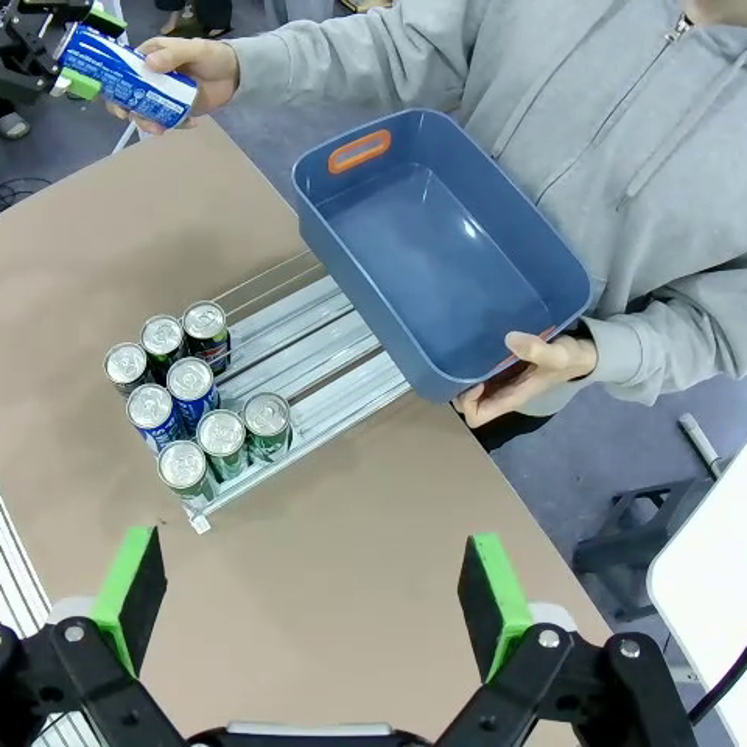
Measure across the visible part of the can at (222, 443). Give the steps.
Actual span ≈ 4.6 cm
Edges: (205, 452), (245, 434)
Span in the image = √((245 - 205)² + (452 - 434)²) = 44 px
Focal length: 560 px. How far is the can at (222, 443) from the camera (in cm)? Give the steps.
Depth = focal length × actual span / span in the image = 560 × 4.6 / 44 = 58.5 cm
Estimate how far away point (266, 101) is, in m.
0.551
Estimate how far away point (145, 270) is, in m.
0.822
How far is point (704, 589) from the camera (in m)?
0.663
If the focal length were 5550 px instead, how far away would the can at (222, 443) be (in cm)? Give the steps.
Depth = focal length × actual span / span in the image = 5550 × 4.6 / 44 = 580.2 cm
